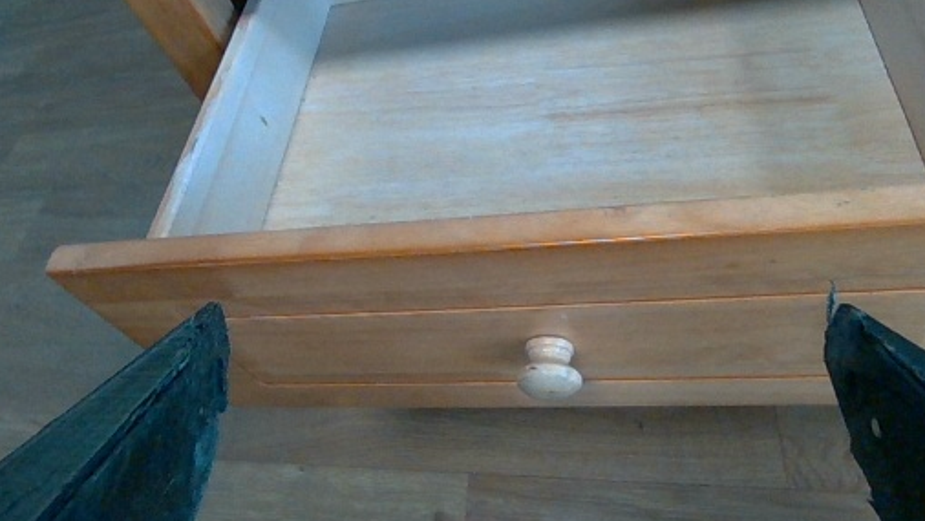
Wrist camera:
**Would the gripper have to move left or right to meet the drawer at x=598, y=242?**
right

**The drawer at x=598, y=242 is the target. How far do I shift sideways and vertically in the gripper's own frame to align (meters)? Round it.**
0.04 meters to the right, 0.07 meters down

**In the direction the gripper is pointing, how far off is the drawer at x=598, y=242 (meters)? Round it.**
0.11 meters

